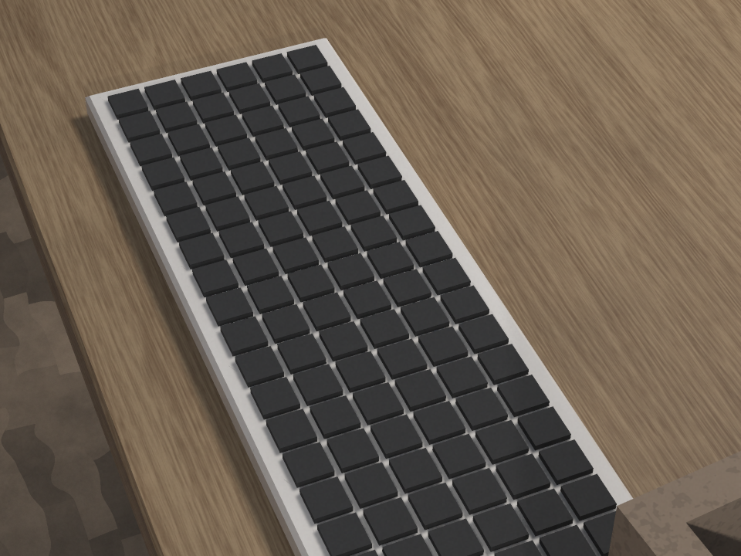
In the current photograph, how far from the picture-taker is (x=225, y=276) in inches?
28.80

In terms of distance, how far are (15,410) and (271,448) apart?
1.23 metres

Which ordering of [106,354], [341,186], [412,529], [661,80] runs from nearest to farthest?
[412,529] → [106,354] → [341,186] → [661,80]

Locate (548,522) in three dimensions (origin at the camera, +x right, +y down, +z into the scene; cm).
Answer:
(6.8, 9.4, 63.6)

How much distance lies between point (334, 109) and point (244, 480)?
0.22 metres

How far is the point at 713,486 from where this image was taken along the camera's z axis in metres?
0.39

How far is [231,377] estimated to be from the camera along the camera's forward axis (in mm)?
693

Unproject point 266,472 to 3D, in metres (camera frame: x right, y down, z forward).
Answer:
(-0.041, 0.077, 0.658)

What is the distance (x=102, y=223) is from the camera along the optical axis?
30.73 inches

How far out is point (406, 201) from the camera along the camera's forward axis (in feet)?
2.52

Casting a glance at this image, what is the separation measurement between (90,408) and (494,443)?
1.24 meters

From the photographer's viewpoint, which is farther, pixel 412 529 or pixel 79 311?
pixel 79 311

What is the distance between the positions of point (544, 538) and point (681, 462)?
8.2 cm

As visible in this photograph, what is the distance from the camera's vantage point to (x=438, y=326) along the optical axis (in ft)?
2.33

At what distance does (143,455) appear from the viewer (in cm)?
68.1

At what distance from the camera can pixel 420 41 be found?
2.898 ft
